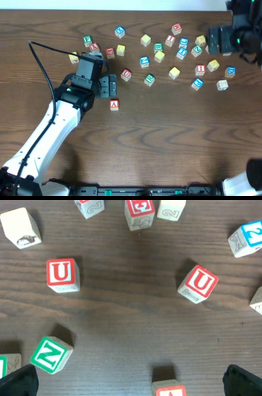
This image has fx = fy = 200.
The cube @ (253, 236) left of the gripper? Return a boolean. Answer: false
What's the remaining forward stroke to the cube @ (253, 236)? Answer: Estimated 17.2 centimeters.
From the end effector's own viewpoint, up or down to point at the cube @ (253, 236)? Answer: Direction: up.
